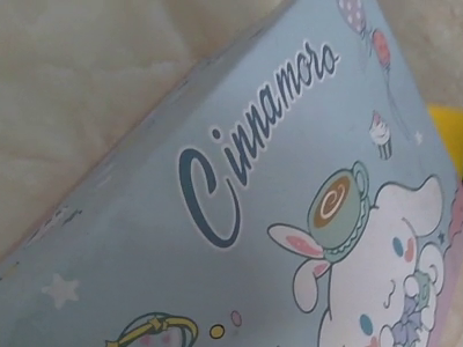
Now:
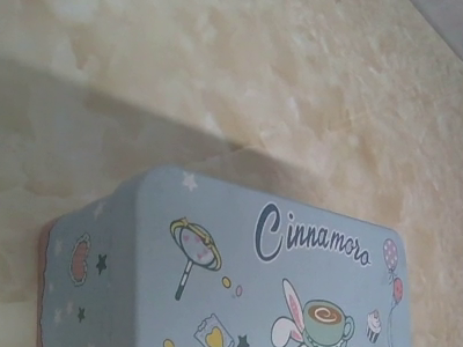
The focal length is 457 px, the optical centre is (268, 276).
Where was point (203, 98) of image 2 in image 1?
out of view
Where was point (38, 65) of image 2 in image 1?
out of view
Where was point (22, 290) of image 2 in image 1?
out of view
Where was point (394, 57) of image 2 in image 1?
out of view
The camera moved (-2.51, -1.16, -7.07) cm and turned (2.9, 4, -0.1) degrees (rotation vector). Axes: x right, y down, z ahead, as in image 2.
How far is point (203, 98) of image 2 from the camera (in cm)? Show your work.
Match in image 1: out of view, so can't triangulate
Depth by eye ≈ 25.8 cm
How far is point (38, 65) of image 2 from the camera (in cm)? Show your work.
Match in image 1: out of view, so can't triangulate
Depth by eye ≈ 19.0 cm
